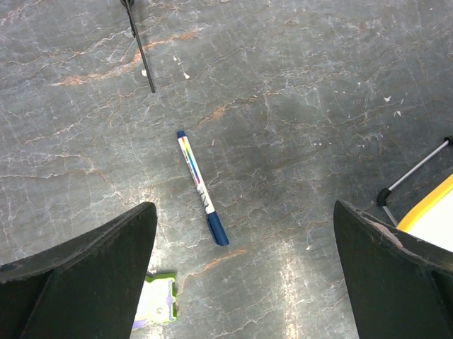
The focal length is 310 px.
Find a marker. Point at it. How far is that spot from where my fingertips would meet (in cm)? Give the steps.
Where the fingertips would meet: at (243, 208), depth ≈ 14.9 cm
Marker: at (216, 229), depth ≈ 35.2 cm
Forward = object depth − fingertip depth = 35.2 − 14.9 = 20.3 cm
Right of the fingertips ≈ -3.3 cm
Down from the fingertips ≈ 4.9 cm
Straight-line distance = √(forward² + right² + down²) = √(20.3² + (-3.3)² + 4.9²) = 21.1 cm
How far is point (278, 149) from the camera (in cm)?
38.0
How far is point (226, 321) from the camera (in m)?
0.358
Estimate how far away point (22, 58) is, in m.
0.329
